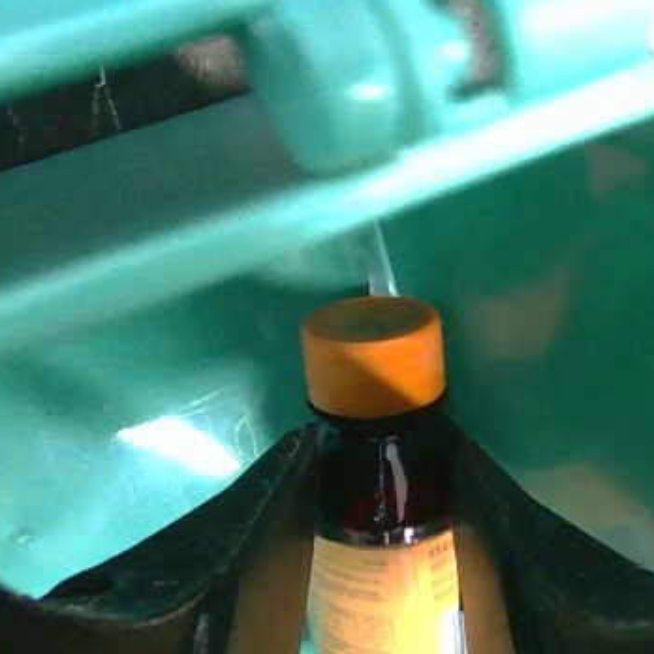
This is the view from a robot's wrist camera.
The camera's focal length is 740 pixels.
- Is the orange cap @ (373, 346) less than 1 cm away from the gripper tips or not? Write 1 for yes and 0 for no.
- 0
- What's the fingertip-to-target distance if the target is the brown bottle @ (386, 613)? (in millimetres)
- 31 mm.
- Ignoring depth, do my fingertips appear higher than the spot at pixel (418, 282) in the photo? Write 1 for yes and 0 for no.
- 0.
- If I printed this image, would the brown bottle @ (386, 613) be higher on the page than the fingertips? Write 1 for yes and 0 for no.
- 0.
